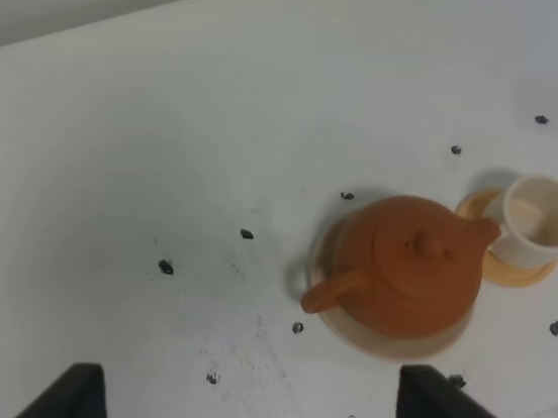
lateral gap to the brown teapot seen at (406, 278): 3.6 inches to the right.
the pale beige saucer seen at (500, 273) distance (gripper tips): 13.4 inches.
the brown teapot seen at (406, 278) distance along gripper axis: 8.1 inches.
